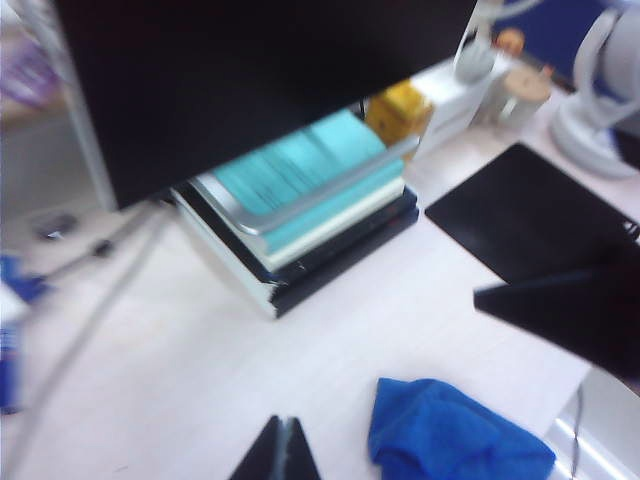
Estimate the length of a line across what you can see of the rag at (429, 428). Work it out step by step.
Physical size: about 18.3 cm
Edge pixels: (369, 428), (522, 428)
Size in pixels = 522 - 369 = 153 px
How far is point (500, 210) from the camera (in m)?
0.77
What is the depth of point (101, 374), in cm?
50.5
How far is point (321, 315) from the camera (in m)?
0.59
